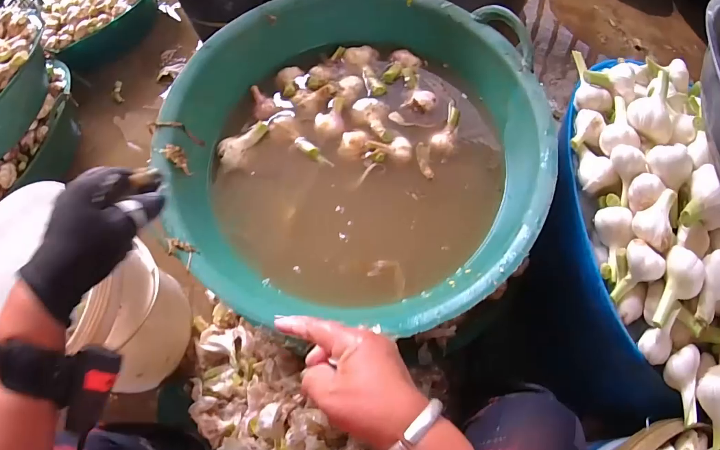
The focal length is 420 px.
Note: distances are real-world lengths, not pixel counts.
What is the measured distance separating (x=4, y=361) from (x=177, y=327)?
0.538m

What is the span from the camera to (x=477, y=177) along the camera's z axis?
1.875 ft

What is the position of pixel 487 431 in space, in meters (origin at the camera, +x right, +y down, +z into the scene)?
(0.122, 0.171, 0.324)

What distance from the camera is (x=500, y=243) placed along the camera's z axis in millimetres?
471

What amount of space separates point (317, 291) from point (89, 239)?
0.306 m

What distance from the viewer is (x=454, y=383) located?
710 millimetres

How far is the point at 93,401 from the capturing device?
241 millimetres

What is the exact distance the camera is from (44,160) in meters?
0.799

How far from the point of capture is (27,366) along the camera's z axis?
195mm

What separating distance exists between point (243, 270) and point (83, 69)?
103.4 cm

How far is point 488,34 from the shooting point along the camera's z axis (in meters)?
0.583

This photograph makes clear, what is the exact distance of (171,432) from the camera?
0.518 meters

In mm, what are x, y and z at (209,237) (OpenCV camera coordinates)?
(-190, 14, 508)

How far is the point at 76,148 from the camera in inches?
37.78

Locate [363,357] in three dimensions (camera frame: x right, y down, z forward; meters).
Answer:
(0.005, 0.089, 0.279)

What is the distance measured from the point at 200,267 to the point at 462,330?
371 mm

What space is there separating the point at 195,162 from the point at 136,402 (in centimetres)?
52.2
